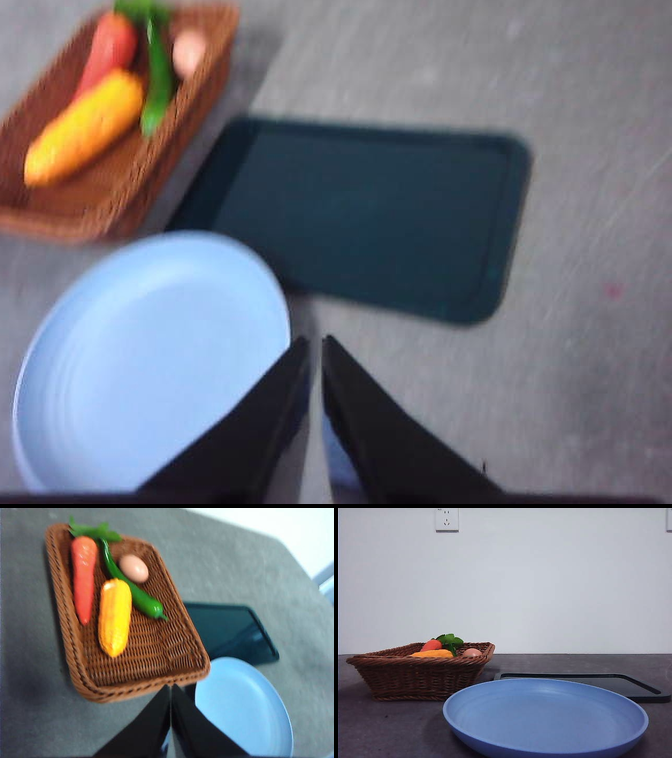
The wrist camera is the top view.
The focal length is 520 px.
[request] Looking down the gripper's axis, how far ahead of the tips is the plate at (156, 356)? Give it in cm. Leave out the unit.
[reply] 20.8
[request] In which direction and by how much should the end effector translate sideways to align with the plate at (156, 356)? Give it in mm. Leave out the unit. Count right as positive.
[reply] -112
